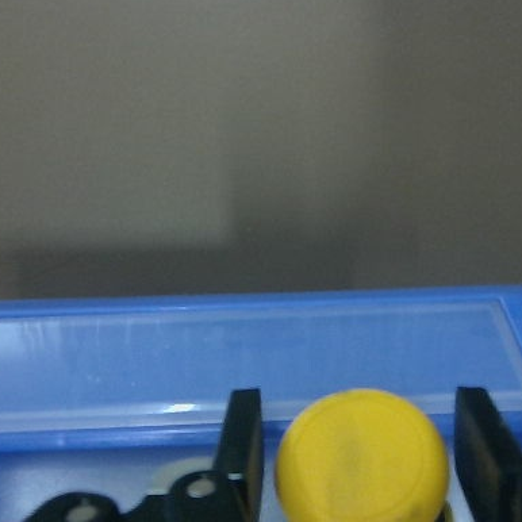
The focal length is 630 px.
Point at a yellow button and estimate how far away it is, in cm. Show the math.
Location: (363, 457)
Edges: (277, 455), (446, 455)
Apparent size = 446 − 277 = 169 px
Real size ≈ 3.8 cm
Depth = focal length × real size ÷ apparent size = 630 × 3.8 ÷ 169 = 14.2 cm
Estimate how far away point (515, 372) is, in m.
0.163
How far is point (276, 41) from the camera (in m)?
0.225
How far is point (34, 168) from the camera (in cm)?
22.2
